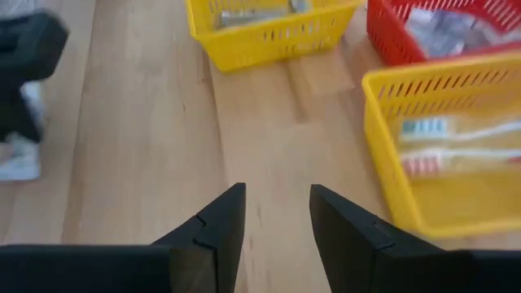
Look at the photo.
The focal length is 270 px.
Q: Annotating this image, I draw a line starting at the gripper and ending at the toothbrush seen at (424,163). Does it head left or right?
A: right
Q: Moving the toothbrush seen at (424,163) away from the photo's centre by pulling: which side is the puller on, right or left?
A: right
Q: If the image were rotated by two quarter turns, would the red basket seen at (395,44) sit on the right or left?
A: left
